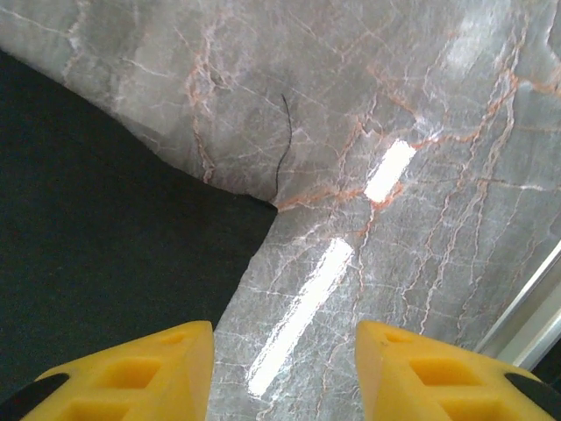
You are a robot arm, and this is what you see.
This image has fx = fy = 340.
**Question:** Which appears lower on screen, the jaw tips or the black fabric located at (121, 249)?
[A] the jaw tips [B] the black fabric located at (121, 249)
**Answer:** A

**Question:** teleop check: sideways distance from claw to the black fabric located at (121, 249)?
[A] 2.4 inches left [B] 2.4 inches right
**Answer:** A

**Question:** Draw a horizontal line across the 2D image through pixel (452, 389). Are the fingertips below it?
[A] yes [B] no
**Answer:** B

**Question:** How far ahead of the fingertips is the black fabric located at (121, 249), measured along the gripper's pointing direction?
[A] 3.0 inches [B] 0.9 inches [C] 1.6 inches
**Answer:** C

